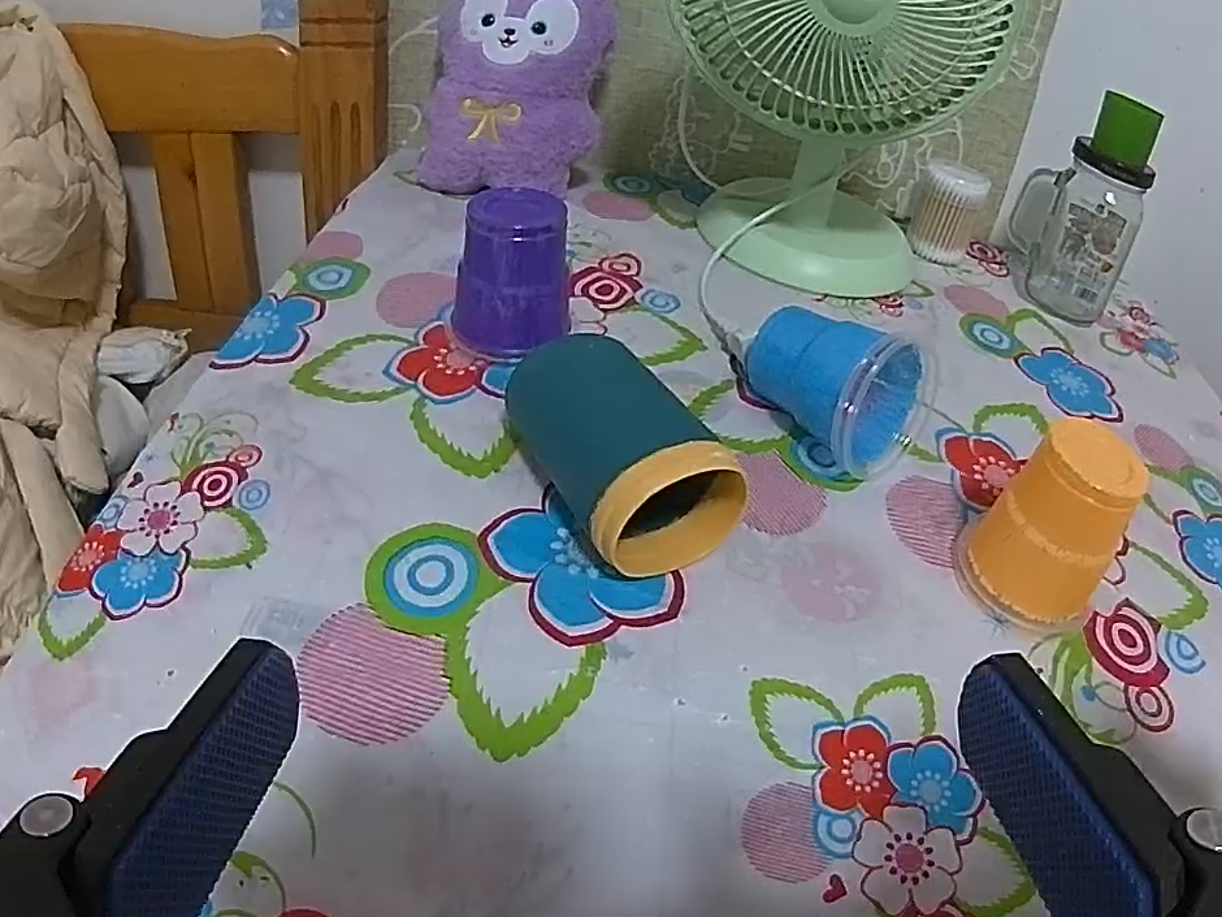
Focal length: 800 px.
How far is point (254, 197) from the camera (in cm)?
69.4
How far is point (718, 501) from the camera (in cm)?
33.8
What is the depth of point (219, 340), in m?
0.70
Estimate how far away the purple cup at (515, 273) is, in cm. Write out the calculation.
Actual size ≈ 5.8 cm
Endpoints: (456, 273), (567, 273)
Size in the image = 567 - 456 = 111 px
Distance = focal length * actual size / size in the image = 800 * 5.8 / 111 = 41.8 cm
